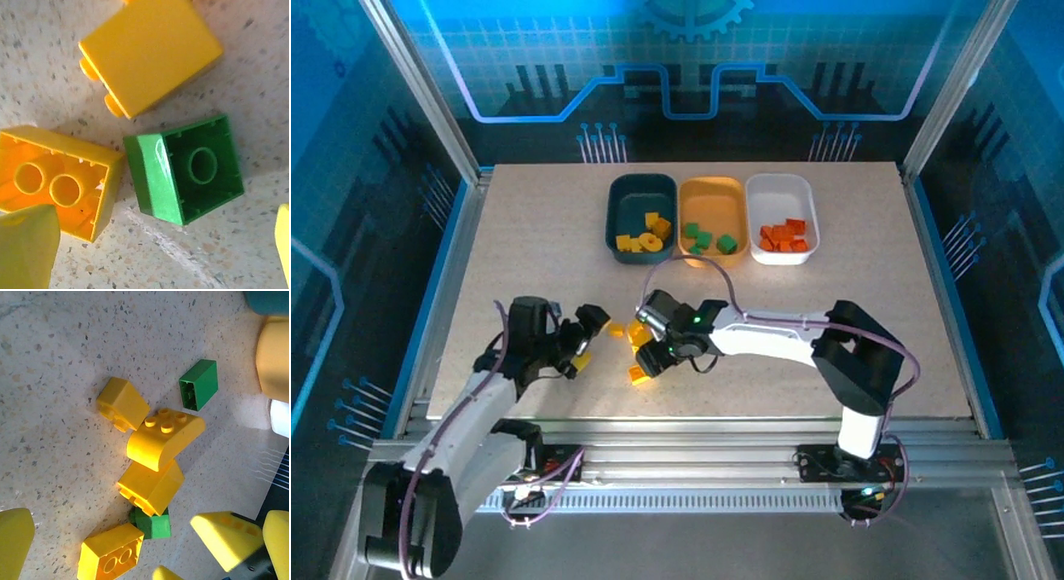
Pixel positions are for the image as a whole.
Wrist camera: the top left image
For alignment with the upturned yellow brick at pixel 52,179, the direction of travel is left.
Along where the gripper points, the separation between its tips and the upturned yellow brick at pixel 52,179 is 1.1 inches.
